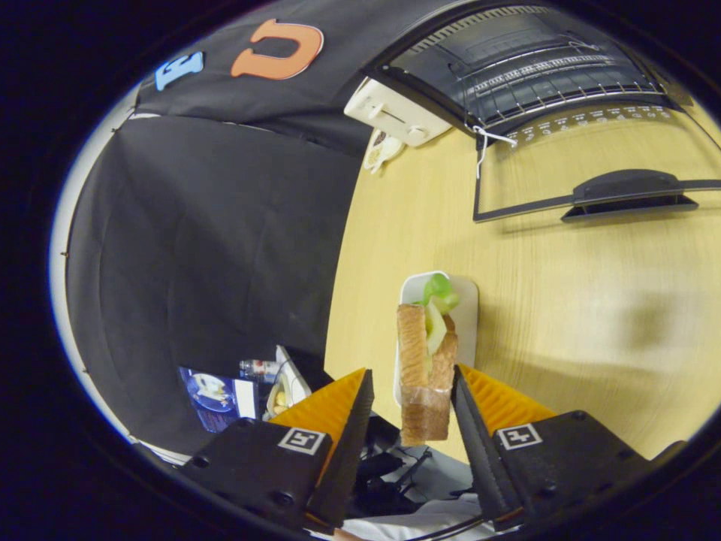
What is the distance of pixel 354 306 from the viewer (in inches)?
18.81

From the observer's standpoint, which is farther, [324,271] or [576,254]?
[324,271]

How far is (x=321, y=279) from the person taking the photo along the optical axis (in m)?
0.89

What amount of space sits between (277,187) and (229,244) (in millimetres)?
275

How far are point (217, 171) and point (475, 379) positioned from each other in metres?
0.95

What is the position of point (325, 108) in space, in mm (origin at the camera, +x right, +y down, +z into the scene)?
(-149, -597, 628)

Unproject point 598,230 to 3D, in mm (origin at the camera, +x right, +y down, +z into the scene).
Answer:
(184, -41, 124)

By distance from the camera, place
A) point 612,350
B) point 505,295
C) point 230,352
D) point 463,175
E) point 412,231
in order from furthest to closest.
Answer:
point 230,352 → point 412,231 → point 463,175 → point 505,295 → point 612,350

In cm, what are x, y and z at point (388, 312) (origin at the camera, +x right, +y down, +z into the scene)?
(4.2, 7.4, 36.9)

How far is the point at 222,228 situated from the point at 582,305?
91.6cm

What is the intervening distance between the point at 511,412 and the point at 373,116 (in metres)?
0.42

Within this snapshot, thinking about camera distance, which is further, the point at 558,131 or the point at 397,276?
the point at 397,276

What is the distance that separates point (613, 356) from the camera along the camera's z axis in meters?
0.09

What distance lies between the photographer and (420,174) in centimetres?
37.3

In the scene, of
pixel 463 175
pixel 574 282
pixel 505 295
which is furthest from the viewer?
pixel 463 175

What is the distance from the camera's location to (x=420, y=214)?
34.9 cm

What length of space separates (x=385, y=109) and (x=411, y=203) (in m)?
0.18

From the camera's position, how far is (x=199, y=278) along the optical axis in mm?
726

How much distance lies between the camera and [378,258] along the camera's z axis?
1.428 ft

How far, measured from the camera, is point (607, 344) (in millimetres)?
101

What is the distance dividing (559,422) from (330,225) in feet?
2.88

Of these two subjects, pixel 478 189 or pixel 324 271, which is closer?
pixel 478 189

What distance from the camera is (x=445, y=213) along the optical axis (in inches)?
11.79
